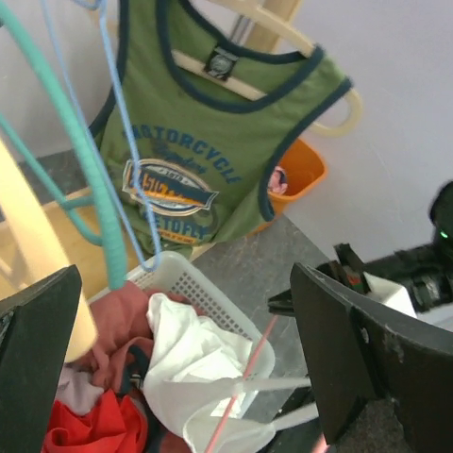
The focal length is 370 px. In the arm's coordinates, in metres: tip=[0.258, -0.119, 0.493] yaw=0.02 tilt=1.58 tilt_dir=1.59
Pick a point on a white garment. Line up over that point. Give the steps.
White garment: pixel (194, 351)
Going straight down, the gripper lands at: (82, 440)
Error right in the image ≈ 0.136 m
Error up in the image ≈ 0.121 m
Image right, in the arm's axes = (cos(yaw), sin(yaw)) = (cos(0.02), sin(0.02)) = (1.000, 0.020)
Image up, in the arm's axes = (-sin(yaw), cos(yaw)) = (-0.020, 1.000)
Move = error right · image right + error up · image up = 0.136 · (1.000, 0.020) + 0.121 · (-0.020, 1.000) = (0.134, 0.124) m
New position = tip + move = (0.258, -0.119) + (0.134, 0.124) = (0.392, 0.005) m
Distance to move = √(0.134² + 0.124²) = 0.183 m
Lined up before the move (within 0.02 m)? 0.183 ≥ 0.02, so no
